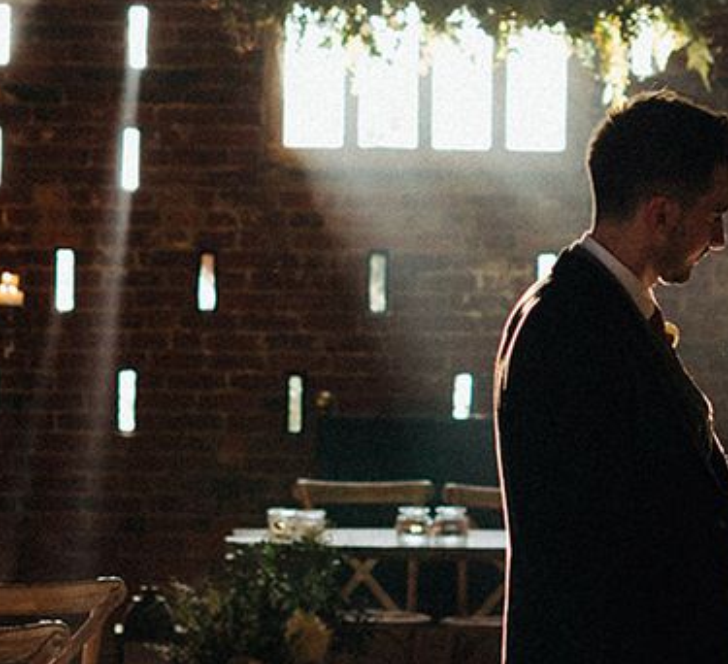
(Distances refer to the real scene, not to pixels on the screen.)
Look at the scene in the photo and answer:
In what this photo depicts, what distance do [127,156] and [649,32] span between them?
3441 mm

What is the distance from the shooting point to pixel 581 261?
2.82 meters

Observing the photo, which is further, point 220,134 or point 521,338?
point 220,134

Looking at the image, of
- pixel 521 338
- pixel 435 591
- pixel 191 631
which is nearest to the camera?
pixel 521 338

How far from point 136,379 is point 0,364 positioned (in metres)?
0.63

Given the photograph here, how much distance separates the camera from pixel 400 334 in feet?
32.3

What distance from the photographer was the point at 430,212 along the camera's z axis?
9850mm

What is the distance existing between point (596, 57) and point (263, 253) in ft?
9.45

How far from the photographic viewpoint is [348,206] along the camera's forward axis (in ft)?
32.4

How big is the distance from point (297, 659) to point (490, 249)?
3776mm

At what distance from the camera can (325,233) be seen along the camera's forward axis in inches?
389

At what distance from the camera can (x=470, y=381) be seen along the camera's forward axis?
985 centimetres

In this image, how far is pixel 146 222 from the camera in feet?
32.4

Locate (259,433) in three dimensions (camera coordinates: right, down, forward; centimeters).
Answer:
(-49, 48, 992)

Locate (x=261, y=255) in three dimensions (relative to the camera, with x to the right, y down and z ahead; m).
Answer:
(-0.48, -0.36, 9.89)

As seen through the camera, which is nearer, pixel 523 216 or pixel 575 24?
pixel 575 24

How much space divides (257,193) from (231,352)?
75cm

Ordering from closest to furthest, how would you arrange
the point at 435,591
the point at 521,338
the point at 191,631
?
the point at 521,338, the point at 191,631, the point at 435,591

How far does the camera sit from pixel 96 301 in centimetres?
986

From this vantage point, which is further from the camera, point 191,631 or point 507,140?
point 507,140

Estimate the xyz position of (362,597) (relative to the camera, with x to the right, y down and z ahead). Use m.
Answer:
(-0.01, 1.08, 8.69)

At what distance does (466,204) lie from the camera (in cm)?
985

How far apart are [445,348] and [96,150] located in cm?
187
